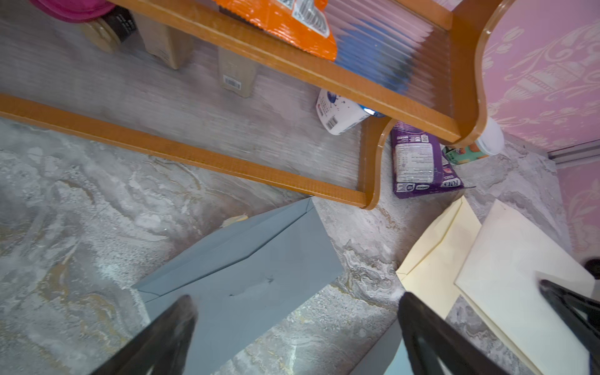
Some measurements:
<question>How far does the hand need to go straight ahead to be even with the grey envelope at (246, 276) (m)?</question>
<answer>0.117 meters.</answer>
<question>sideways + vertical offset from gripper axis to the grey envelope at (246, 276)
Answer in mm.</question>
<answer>61 millimeters to the left; 118 millimeters down.</answer>
